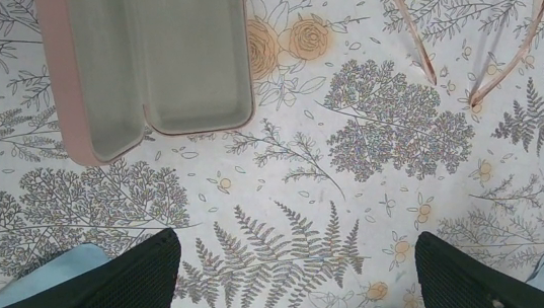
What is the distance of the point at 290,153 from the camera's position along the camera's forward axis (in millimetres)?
315

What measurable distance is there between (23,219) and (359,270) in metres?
0.25

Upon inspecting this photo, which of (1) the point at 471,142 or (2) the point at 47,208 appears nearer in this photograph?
(2) the point at 47,208

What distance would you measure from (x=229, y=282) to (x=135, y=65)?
0.556 feet

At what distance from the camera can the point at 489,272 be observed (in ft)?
0.33

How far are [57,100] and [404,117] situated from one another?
229mm

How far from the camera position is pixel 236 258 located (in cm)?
32.8

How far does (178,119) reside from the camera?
296 millimetres

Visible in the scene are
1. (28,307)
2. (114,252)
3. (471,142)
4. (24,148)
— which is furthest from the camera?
(471,142)

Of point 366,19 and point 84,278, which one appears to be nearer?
point 84,278

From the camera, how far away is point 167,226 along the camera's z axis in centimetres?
31.3

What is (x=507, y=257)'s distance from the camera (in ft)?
1.22

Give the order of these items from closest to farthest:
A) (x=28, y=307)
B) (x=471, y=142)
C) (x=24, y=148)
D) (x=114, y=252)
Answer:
1. (x=28, y=307)
2. (x=24, y=148)
3. (x=114, y=252)
4. (x=471, y=142)

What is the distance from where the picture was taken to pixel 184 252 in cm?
32.0

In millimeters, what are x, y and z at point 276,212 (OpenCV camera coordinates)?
(4, 44, 324)

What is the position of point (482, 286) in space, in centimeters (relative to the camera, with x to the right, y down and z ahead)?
(4.7, 2.9, 9.1)

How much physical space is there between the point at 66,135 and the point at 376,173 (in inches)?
8.44

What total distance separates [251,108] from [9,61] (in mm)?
147

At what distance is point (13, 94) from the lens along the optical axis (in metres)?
0.28

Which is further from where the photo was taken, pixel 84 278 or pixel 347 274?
pixel 347 274

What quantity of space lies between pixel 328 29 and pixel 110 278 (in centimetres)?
24.0

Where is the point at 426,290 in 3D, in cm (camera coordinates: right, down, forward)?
(4.9, 4.3, 13.1)

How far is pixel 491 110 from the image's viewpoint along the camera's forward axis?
0.33 meters
